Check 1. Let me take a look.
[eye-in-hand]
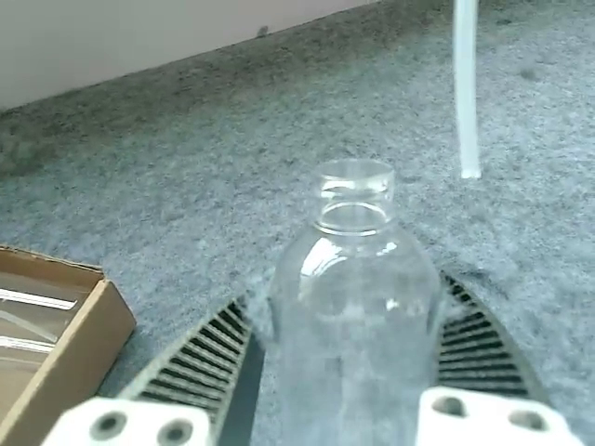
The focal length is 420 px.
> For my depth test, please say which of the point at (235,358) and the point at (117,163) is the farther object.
the point at (117,163)
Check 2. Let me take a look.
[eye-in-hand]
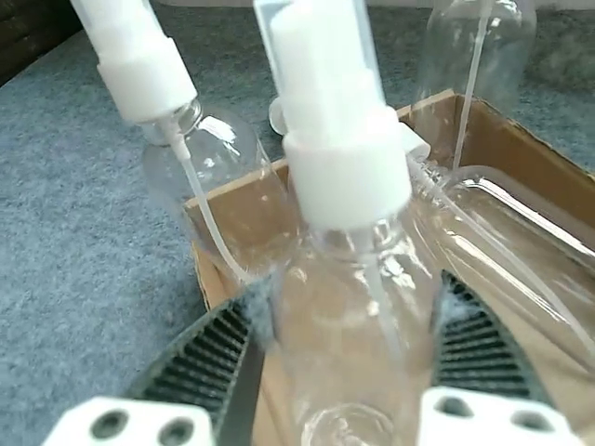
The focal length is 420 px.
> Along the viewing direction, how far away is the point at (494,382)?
81 millimeters
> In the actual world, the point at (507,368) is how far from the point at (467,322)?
14 millimeters
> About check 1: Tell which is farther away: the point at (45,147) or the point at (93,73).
the point at (93,73)
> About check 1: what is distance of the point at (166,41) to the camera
414 millimeters
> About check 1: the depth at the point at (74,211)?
287 millimeters
